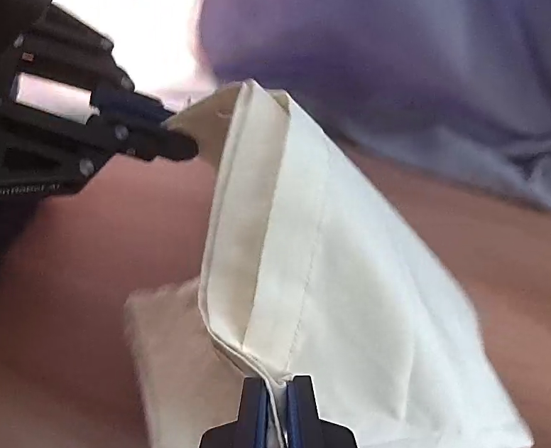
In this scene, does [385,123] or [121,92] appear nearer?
[121,92]

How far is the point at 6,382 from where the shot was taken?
22.7 cm

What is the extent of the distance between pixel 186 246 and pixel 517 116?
0.342 m

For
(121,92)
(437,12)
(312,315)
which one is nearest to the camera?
(312,315)

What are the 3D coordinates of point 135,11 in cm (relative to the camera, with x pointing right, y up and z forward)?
(-14.5, 22.6, 40.7)

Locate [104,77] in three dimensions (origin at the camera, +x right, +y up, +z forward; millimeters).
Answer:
(-83, 72, 194)

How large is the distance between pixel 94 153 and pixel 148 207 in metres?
0.188

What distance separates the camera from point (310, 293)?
0.146 m

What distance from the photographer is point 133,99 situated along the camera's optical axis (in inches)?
7.86

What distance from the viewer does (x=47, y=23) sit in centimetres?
17.7

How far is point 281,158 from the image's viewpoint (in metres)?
0.167

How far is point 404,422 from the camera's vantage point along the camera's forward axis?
5.33 inches

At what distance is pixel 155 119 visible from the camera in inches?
8.18

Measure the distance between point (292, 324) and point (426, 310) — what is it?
5.0 centimetres

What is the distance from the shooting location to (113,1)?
389 millimetres

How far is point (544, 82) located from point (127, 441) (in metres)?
0.454

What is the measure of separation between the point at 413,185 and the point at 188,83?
0.267m

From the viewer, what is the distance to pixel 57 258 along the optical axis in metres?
0.311

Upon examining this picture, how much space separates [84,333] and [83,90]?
0.510 feet

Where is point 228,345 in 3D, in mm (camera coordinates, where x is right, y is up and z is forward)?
(-15, -40, 139)

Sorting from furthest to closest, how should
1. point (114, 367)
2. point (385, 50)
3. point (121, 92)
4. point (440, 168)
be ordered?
point (440, 168), point (385, 50), point (114, 367), point (121, 92)

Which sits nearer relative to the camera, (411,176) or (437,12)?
(437,12)

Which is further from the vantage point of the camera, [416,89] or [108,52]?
[416,89]
